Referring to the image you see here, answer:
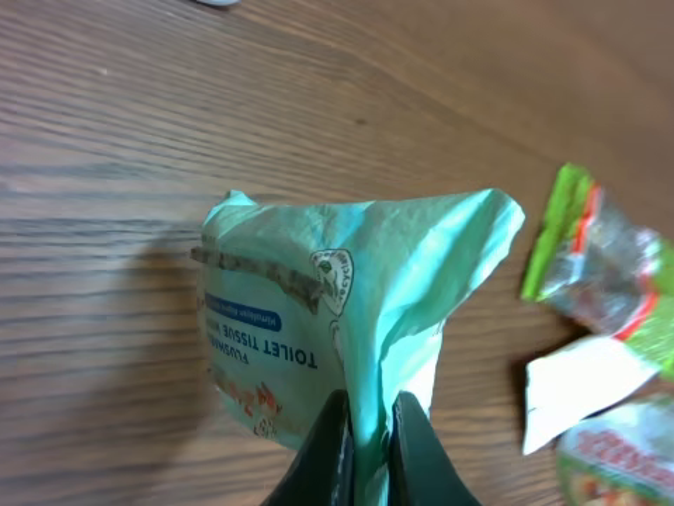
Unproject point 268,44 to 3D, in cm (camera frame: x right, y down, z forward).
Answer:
(-3.8, -11.9, 26.2)

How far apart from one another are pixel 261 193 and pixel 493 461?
24.2 cm

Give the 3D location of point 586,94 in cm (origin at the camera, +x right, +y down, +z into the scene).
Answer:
(26.0, -16.5, 45.2)

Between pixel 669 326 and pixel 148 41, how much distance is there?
40.6 cm

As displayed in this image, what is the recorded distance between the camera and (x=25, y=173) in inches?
7.65

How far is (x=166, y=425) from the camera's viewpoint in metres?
0.21

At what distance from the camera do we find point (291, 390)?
4.62 inches

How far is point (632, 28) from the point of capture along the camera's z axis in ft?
1.59

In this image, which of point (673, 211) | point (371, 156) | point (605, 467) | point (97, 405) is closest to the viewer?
point (97, 405)

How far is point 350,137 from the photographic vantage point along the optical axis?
283 mm

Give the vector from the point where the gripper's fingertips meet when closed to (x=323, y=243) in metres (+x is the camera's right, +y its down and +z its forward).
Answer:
(-0.010, -0.037, 0.012)

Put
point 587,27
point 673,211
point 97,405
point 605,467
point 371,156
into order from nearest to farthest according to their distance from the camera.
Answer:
point 97,405
point 371,156
point 605,467
point 587,27
point 673,211

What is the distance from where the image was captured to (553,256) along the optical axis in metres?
0.35

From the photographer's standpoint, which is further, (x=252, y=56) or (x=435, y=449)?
(x=252, y=56)

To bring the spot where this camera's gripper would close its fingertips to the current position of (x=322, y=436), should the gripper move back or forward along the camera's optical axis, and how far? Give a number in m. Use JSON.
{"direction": "back", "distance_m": 0.021}

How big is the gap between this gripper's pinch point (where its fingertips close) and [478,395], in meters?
0.25

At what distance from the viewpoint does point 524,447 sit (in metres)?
0.33

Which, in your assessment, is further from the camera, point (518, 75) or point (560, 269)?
point (518, 75)

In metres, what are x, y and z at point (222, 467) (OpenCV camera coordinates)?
(-0.053, 0.101, 0.219)

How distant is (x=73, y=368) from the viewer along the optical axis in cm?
19.4

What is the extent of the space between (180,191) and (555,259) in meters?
0.28

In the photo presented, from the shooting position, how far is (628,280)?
34.0cm

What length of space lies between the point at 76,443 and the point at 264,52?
211 millimetres

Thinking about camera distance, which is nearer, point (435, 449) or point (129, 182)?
point (435, 449)

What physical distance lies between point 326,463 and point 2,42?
0.22m

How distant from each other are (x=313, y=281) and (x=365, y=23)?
257 millimetres

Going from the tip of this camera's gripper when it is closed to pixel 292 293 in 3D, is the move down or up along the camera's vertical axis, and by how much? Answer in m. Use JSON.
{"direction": "up", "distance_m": 0.025}
